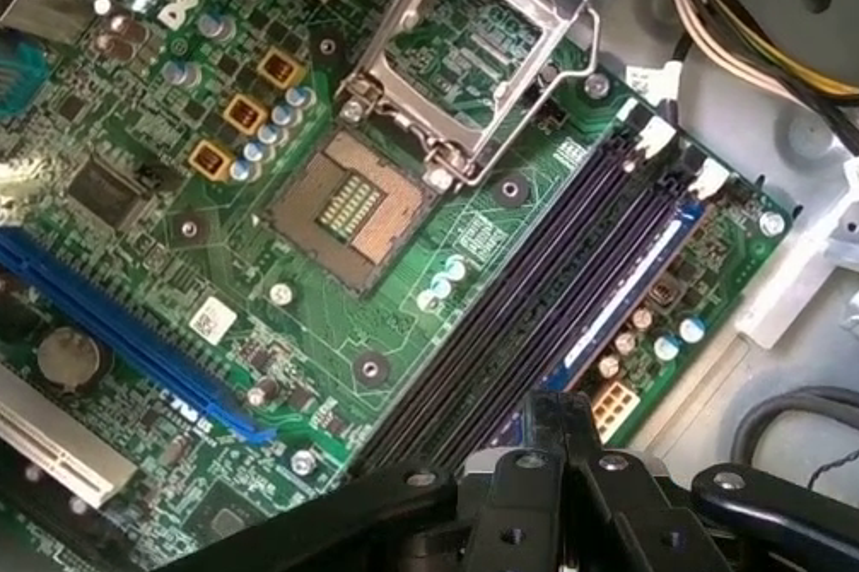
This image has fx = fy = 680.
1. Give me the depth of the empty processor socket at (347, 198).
Roughly 22.0 cm from the viewpoint.
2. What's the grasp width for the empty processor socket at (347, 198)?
Just about 4.1 cm.
